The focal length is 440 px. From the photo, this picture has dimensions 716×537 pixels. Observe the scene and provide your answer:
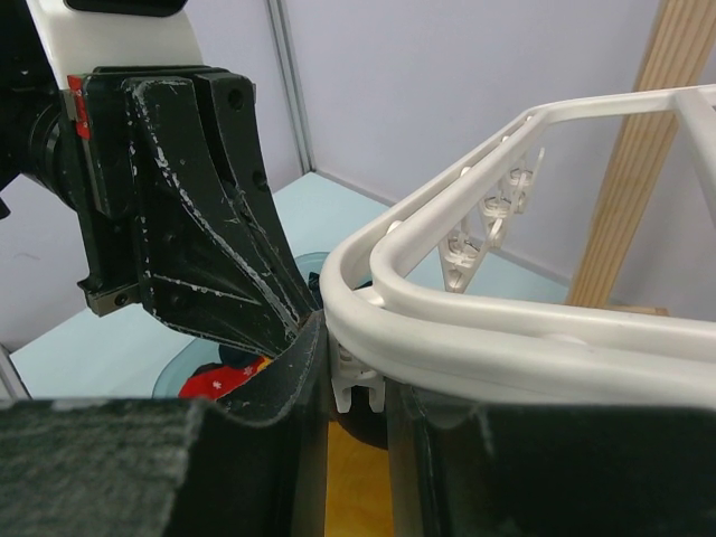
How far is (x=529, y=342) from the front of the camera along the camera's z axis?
0.09m

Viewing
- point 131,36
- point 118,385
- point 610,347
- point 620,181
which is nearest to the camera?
point 610,347

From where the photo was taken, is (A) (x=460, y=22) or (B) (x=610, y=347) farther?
(A) (x=460, y=22)

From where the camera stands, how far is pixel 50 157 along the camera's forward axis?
19.8 centimetres

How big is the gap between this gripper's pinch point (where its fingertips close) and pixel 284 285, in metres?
0.04

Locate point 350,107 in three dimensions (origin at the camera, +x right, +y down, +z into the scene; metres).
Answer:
(-0.025, -0.334, 0.892)

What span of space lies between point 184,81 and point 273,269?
77mm

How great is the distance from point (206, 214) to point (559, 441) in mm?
154

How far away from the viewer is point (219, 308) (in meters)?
0.19

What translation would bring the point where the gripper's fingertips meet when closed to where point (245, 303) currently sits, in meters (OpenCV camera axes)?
(-0.048, -0.003, 0.032)

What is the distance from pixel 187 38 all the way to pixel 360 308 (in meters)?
0.14

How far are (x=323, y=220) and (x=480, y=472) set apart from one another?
36.20 inches

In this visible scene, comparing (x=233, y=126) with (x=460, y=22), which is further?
(x=460, y=22)

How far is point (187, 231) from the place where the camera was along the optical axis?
0.18 metres

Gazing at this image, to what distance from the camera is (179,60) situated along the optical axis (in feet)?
0.57

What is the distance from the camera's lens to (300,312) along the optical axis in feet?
0.57

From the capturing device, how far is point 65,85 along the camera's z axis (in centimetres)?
14.9

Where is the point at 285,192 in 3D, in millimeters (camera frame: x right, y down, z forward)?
(-182, -185, 1034)

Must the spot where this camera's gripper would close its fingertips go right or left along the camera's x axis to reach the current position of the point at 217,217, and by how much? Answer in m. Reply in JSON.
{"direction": "left", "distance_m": 0.054}

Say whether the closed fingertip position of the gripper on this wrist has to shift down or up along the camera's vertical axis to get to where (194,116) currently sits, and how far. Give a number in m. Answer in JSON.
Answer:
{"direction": "up", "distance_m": 0.074}

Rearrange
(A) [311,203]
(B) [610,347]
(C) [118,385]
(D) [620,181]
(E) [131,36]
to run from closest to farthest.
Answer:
(B) [610,347]
(E) [131,36]
(D) [620,181]
(C) [118,385]
(A) [311,203]

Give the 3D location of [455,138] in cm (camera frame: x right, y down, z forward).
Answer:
(15.9, -22.8, 74.9)

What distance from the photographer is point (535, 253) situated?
2.513 ft

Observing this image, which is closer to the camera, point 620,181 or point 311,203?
point 620,181

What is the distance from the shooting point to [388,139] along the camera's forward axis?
2.838 ft

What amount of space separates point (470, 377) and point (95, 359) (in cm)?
77.9

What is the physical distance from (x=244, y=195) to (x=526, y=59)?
0.56 meters
